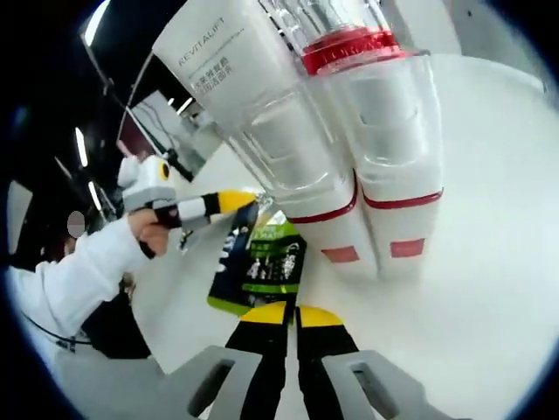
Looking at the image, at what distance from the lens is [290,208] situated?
0.208ft

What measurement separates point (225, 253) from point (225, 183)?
0.195 meters

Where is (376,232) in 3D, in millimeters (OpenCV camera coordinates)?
(32, 5, 65)

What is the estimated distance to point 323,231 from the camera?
68 millimetres

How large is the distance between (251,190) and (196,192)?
25.0 cm

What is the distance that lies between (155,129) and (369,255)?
4.426 metres

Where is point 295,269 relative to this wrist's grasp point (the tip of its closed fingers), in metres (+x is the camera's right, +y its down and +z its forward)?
(-0.007, -0.013, 0.021)

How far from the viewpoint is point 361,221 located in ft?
0.212

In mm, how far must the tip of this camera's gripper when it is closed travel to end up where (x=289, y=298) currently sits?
16

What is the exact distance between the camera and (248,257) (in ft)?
0.600

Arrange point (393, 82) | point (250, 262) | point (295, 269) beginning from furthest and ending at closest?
1. point (250, 262)
2. point (295, 269)
3. point (393, 82)

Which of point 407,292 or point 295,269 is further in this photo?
point 295,269

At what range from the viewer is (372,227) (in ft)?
0.210

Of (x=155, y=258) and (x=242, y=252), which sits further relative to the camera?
(x=155, y=258)

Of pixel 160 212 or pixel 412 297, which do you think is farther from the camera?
pixel 160 212

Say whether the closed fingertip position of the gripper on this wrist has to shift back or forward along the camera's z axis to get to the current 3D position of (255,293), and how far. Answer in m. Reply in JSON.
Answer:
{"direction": "forward", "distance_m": 0.026}

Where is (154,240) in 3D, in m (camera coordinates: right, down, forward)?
(-0.186, 0.029, 0.201)

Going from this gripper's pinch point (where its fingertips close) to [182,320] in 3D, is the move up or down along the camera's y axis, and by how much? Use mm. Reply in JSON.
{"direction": "down", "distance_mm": 75}

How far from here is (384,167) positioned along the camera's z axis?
0.042m

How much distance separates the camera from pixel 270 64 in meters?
0.051

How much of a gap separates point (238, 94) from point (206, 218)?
0.180 m

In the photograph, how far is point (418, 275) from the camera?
97mm

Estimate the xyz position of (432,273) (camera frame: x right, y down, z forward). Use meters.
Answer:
(0.093, 0.036, 0.091)

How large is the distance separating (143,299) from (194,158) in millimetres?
3729

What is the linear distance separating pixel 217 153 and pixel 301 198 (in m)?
0.618

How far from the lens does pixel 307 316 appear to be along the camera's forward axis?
8.9 cm

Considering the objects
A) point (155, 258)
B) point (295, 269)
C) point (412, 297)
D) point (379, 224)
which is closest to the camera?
point (379, 224)
